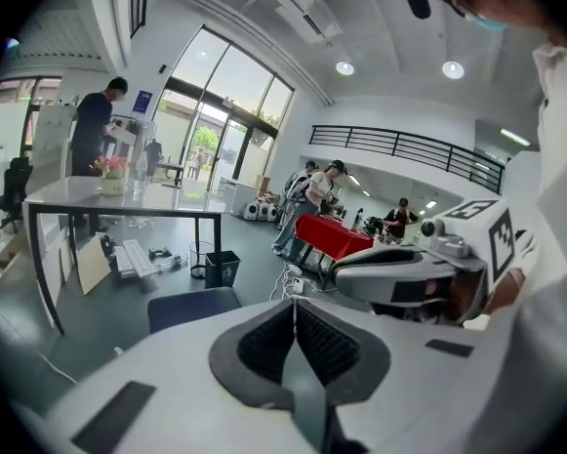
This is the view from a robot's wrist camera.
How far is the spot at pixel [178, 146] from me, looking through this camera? 2938 mm
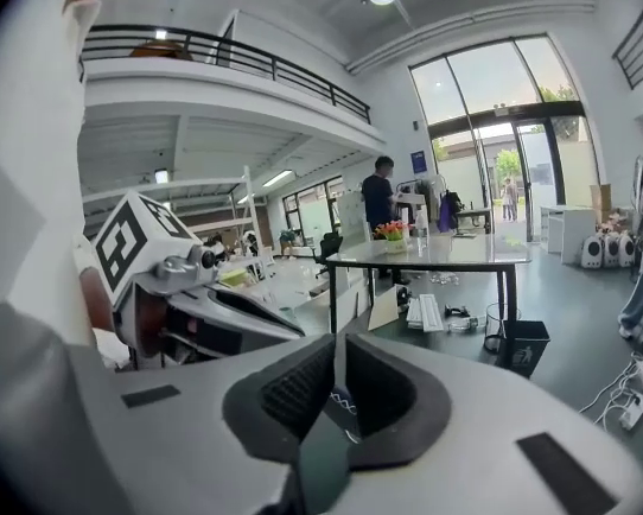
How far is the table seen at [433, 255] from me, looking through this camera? 803 mm
